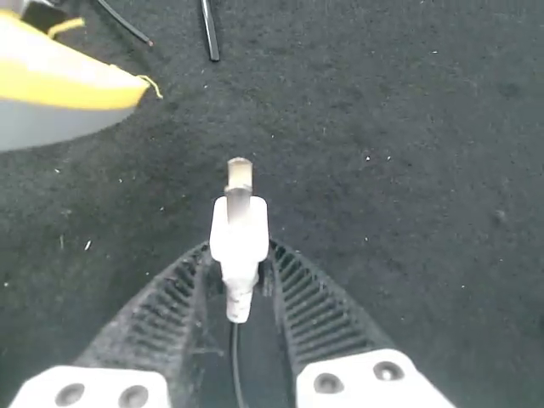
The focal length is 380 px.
**Depth reading at point <538, 179>?**
23 cm

**Which is further into the scene, point <209, 380> or the white two-prong plug seen at <240, 225>?**
point <209, 380>

**For this image, determine the depth of point <138, 138>.**
19 cm

**Please identify which of point <373, 348> and point <163, 168> is nearest the camera.**
point <373, 348>

**I need to know if point <198, 195> is closer than 9 cm to the camera. Answer yes or no.**
no

**So how far is point <209, 380> from the white two-prong plug seen at <240, 225>?**
9 cm

**Estimate depth: point <153, 330>.**
9 cm

